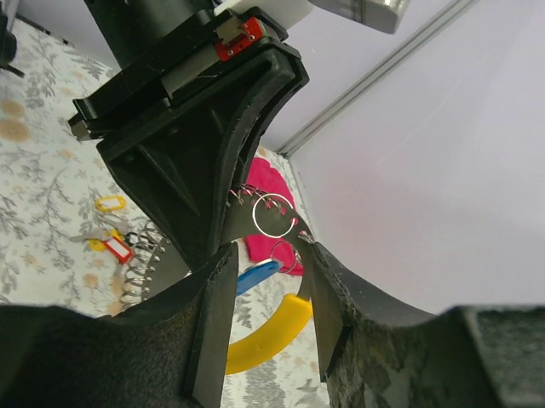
What's the camera's distance to the point at (515, 266)?
Answer:
~60.9cm
What's the z-distance of the point at (348, 23) from the camera?
Answer:
~78.3cm
How far into the scene is the point at (182, 104), counting from the camera?
Answer:
~14.1cm
